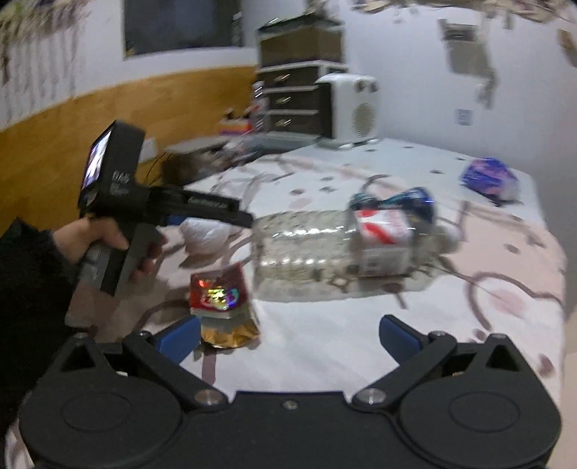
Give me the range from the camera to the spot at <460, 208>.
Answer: 40.7 cm
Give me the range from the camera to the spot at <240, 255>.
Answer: 33.9 cm
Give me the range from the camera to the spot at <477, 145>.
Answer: 76.5 cm
